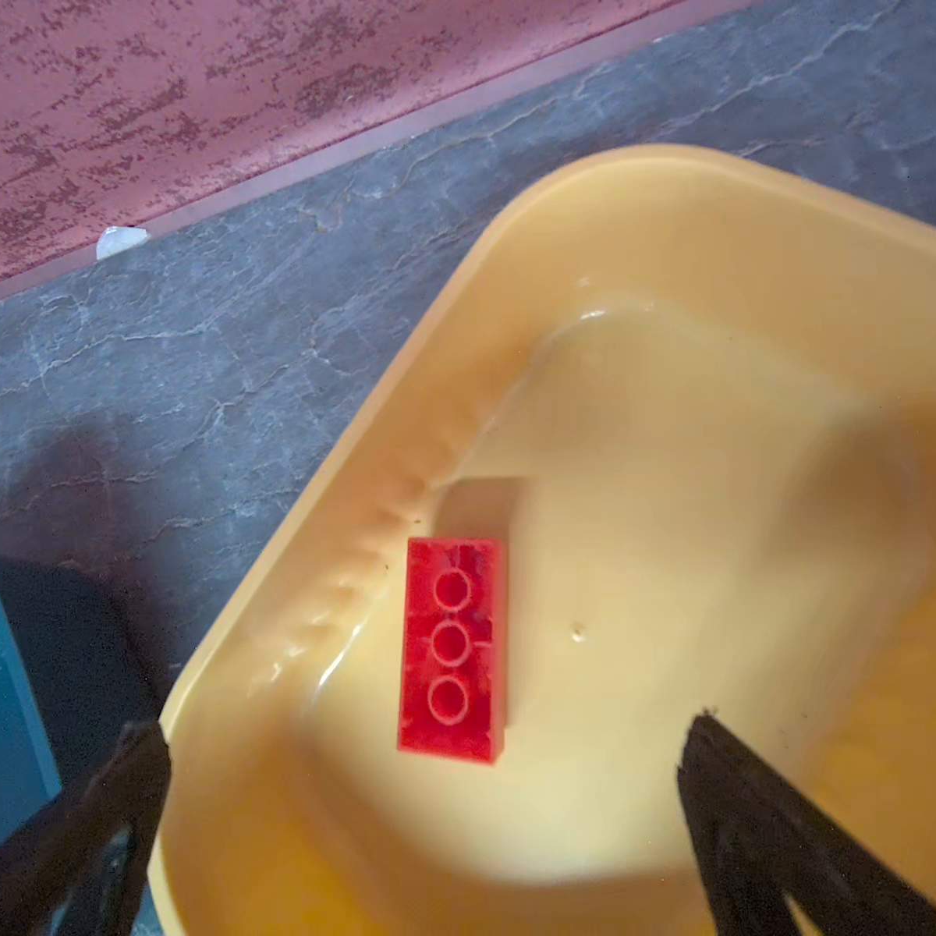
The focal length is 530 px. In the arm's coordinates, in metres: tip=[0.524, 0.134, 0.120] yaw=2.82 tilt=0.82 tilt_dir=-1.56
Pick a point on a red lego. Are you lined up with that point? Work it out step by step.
Red lego: pixel (452, 648)
Spot straight below the gripper: (493, 698)
Gap right in the image ≈ -0.012 m
Gap up in the image ≈ 0.014 m
Image right, in the arm's axes = (cos(yaw), sin(yaw)) = (cos(2.82), sin(2.82)) = (-0.949, 0.316)
Image up, in the arm's axes = (-sin(yaw), cos(yaw)) = (-0.316, -0.949)
Move = gap right × image right + gap up × image up = -0.012 × (-0.949, 0.316) + 0.014 × (-0.316, -0.949) = (0.007, -0.017) m
New position = tip + move = (0.524, 0.134) + (0.007, -0.017) = (0.531, 0.117) m
Length of the move = √(0.007² + (-0.017)²) = 0.018 m
Lined up (within 0.02 m)? 0.018 < 0.02, so yes
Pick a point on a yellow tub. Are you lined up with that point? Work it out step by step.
Yellow tub: pixel (732, 242)
Spot straight below the gripper: (493, 698)
Gap right in the image ≈ 0.080 m
Gap up in the image ≈ 0.120 m
Image right, in the arm's axes = (cos(yaw), sin(yaw)) = (cos(2.82), sin(2.82)) = (-0.949, 0.316)
Image up, in the arm's axes = (-sin(yaw), cos(yaw)) = (-0.316, -0.949)
Move = gap right × image right + gap up × image up = 0.080 × (-0.949, 0.316) + 0.120 × (-0.316, -0.949) = (-0.114, -0.089) m
New position = tip + move = (0.524, 0.134) + (-0.114, -0.089) = (0.410, 0.045) m
Length of the move = √((-0.114)² + (-0.089)²) = 0.145 m
Lined up (within 0.02 m)? 0.145 ≥ 0.02, so no
